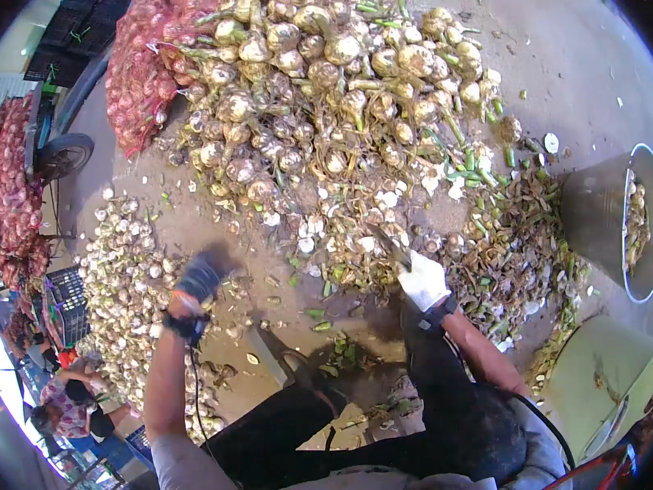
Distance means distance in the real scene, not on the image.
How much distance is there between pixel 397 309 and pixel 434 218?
0.240 meters

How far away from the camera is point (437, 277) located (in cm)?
43.2

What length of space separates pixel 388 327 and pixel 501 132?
57.1cm

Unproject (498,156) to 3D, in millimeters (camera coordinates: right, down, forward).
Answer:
(419, -217, 479)

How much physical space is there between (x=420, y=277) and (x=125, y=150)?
1.012 meters

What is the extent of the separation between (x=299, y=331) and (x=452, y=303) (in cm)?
42.1

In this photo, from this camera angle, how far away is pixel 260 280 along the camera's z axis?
0.666 meters

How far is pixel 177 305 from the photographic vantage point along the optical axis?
343mm

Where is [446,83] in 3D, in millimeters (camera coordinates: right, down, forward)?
(256, -341, 405)

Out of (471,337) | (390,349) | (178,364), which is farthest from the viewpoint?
(390,349)

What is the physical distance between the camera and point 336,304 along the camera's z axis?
62.5 cm

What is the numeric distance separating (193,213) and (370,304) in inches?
23.01

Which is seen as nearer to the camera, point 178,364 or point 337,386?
point 178,364

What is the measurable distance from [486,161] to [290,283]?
1.903 feet

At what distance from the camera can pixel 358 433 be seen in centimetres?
67.4

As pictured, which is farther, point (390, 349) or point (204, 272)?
point (390, 349)

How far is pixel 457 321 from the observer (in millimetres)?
391

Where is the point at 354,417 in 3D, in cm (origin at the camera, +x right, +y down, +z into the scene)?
(9.4, 55.5, 67.0)

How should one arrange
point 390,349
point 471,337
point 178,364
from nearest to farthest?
point 178,364 → point 471,337 → point 390,349

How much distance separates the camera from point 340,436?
703mm

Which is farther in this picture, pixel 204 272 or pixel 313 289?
pixel 313 289

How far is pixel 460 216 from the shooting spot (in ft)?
1.731

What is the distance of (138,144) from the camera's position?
2.087 ft
